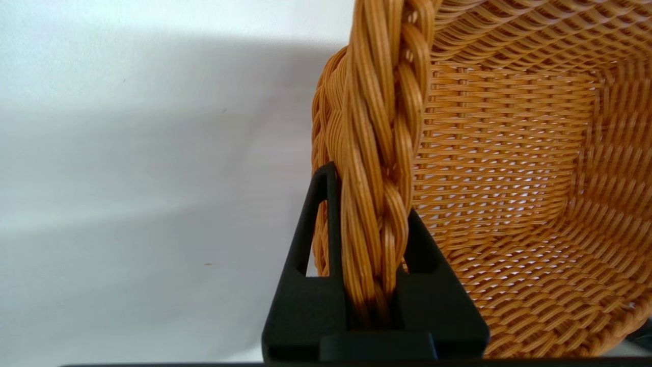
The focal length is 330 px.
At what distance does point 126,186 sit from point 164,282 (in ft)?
0.191

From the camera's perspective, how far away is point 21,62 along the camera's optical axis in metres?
0.127

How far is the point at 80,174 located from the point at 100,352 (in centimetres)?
9.6

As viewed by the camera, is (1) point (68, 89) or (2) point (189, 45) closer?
(1) point (68, 89)

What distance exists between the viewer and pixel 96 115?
14.4 centimetres

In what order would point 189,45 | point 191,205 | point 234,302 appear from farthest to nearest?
point 234,302 > point 191,205 > point 189,45

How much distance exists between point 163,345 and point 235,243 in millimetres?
71

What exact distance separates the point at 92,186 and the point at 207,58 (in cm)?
8.1

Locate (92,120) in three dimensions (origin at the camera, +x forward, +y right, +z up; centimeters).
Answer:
(14.4, -10.5, 3.0)

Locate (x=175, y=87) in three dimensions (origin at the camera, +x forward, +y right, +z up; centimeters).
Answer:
(15.9, -7.5, 4.9)

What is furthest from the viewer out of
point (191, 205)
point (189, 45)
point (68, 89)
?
point (191, 205)

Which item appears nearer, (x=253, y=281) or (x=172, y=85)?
(x=172, y=85)

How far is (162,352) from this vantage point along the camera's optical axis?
0.622ft

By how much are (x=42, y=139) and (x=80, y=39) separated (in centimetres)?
4.5

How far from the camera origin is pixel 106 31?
13.9 centimetres

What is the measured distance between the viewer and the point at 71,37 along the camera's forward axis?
0.436ft

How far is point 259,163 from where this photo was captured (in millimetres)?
194

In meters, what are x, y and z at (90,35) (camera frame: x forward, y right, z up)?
(0.136, -0.101, 0.064)

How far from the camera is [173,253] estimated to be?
17.9 centimetres

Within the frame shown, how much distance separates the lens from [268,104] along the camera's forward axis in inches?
7.32

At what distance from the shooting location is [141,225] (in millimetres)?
167

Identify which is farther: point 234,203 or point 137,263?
point 234,203
